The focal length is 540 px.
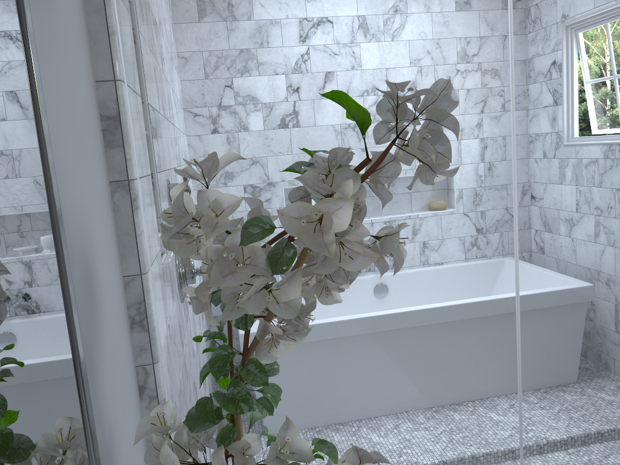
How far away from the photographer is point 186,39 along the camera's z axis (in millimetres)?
5821

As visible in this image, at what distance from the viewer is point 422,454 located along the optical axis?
3.37m

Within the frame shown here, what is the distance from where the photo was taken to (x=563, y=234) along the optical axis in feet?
14.7

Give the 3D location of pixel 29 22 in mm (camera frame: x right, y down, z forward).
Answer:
(-241, -181, 462)

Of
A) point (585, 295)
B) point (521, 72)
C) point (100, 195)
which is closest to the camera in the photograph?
point (100, 195)

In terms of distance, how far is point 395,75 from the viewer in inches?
216

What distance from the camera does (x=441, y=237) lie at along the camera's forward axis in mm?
4937

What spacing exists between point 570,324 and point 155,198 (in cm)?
319

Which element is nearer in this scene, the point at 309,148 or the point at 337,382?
the point at 337,382

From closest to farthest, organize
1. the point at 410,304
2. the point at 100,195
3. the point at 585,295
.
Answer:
the point at 100,195, the point at 585,295, the point at 410,304

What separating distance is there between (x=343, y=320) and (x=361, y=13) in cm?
333

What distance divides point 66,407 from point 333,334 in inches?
150

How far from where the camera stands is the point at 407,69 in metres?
5.46

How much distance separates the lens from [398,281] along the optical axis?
190 inches

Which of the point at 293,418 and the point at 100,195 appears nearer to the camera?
the point at 100,195

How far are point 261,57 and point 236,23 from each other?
478 millimetres

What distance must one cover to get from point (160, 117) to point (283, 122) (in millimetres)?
1490

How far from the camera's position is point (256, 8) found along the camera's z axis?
5.79m

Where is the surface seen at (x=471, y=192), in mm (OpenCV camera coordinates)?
(1515, -377, 5021)

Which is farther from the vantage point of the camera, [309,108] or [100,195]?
[309,108]

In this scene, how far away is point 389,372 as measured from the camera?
3963 millimetres

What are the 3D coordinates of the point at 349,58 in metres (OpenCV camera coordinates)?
(0.41, -1.81, 5.59)

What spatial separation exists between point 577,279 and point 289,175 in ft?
9.16
